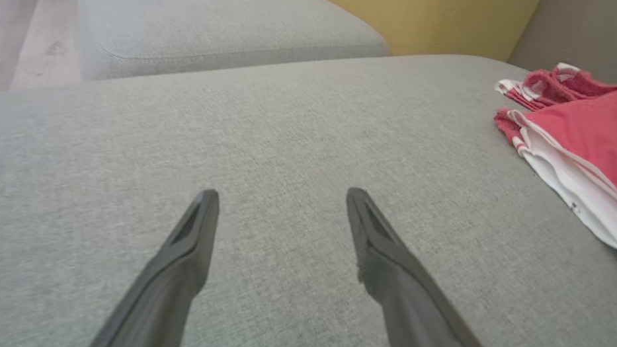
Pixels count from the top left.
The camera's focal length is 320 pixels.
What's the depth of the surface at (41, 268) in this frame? 5.0 in
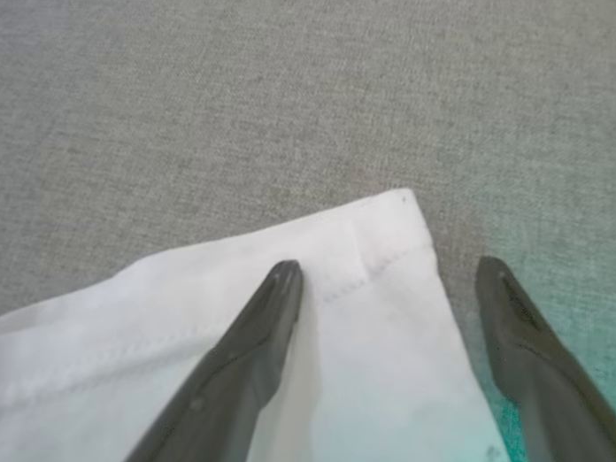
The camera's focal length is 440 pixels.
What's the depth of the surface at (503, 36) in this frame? 4.5 in
